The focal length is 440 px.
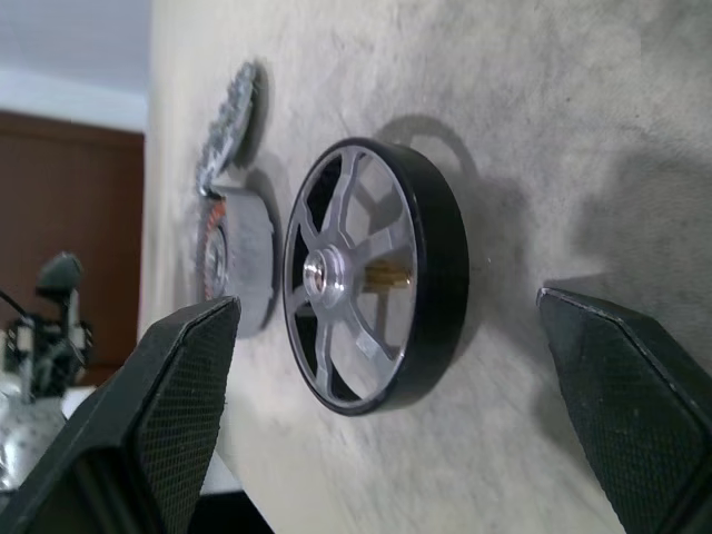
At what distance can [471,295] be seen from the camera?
0.12 m

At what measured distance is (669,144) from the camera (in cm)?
7.9

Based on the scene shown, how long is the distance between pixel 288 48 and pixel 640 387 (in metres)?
0.22

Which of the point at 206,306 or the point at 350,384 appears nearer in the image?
the point at 206,306

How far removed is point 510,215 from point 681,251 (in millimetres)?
37

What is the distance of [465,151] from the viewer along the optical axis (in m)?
0.12

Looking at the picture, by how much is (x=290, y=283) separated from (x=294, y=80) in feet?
0.38

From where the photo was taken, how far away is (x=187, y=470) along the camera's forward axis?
0.232 ft

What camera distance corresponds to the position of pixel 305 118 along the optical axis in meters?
0.21

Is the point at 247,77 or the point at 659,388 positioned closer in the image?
the point at 659,388

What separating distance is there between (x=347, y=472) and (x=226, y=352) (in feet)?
0.35

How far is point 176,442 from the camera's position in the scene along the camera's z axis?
0.07 m

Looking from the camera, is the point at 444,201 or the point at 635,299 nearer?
the point at 635,299

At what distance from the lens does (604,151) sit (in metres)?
0.09

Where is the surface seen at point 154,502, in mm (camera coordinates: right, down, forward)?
(-27, 33, 61)

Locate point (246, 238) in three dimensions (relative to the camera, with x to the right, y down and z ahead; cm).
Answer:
(-5.3, -1.5, 22.7)

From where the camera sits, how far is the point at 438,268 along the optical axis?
0.360ft

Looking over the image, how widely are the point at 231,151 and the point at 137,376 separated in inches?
8.76

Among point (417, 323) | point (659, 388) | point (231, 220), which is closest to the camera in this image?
point (659, 388)

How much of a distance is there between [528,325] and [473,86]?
66 millimetres

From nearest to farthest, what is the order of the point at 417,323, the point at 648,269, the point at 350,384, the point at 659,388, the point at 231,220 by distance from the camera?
the point at 659,388
the point at 648,269
the point at 417,323
the point at 350,384
the point at 231,220

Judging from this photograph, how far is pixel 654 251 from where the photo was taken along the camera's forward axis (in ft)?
0.27

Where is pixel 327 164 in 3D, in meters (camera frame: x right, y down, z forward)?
(-0.007, -0.031, 0.131)
